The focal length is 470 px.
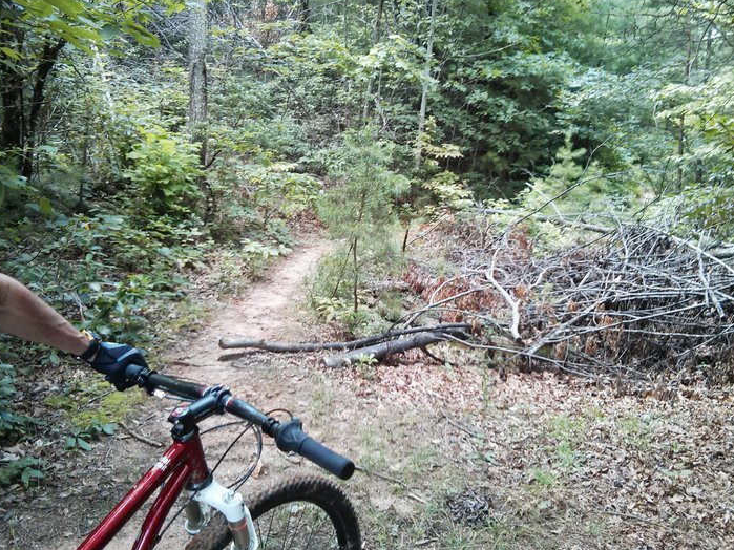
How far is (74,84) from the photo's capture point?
6.53 metres

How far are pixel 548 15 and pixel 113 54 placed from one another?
1269 cm

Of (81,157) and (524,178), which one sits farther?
(524,178)

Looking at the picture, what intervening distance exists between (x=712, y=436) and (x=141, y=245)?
713 cm

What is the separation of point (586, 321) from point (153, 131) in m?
7.16

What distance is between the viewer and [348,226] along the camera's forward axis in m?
6.19

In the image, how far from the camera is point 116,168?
7.34 meters

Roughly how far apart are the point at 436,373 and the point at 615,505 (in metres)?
2.50

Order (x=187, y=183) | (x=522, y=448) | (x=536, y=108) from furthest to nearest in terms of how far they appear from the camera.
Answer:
(x=536, y=108) > (x=187, y=183) > (x=522, y=448)

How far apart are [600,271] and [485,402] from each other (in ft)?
9.86

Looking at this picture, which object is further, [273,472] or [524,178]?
[524,178]

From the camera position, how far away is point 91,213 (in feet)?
21.7

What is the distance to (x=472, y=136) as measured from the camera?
13612 millimetres

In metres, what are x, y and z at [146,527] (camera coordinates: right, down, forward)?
(-0.74, 0.85, 1.63)

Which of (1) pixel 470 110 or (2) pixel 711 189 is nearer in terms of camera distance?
(2) pixel 711 189

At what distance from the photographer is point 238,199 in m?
9.30

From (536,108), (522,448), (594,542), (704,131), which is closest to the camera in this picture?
(594,542)

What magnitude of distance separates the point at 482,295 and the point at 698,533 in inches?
157

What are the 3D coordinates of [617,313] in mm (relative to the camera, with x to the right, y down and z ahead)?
(3172, 481, 5850)

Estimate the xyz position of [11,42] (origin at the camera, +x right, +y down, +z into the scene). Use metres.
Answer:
(-3.11, -2.04, 4.12)

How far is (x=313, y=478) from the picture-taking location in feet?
6.87

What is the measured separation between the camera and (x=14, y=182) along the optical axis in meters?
3.84

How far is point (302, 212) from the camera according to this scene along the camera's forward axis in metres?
11.0
